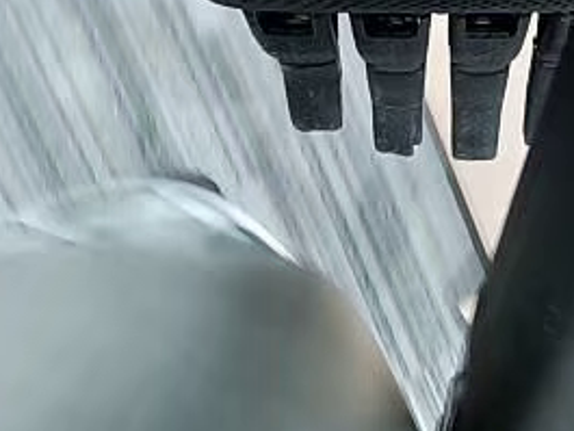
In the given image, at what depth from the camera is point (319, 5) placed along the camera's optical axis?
9.6cm

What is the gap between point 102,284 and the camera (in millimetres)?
116

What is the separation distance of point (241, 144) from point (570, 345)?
57.6 cm

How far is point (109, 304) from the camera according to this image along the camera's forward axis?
0.369ft

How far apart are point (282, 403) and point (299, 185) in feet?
1.814

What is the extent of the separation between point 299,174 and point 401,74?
493 mm

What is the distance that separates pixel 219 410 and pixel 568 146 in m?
0.062

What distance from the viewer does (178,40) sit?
606mm

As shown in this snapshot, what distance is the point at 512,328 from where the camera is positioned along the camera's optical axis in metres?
0.068

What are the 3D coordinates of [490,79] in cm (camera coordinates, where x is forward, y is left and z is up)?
(14.0, -4.5, 3.0)

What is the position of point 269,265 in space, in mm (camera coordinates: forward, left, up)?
(140, 3, -10)

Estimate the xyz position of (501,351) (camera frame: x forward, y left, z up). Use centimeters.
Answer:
(7.0, -2.3, -1.5)

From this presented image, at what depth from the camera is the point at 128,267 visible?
4.90 inches

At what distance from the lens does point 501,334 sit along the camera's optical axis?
0.230 feet

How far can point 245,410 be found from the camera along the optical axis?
0.097 m

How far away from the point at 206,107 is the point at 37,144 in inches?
5.15

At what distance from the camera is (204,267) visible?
13.0 cm
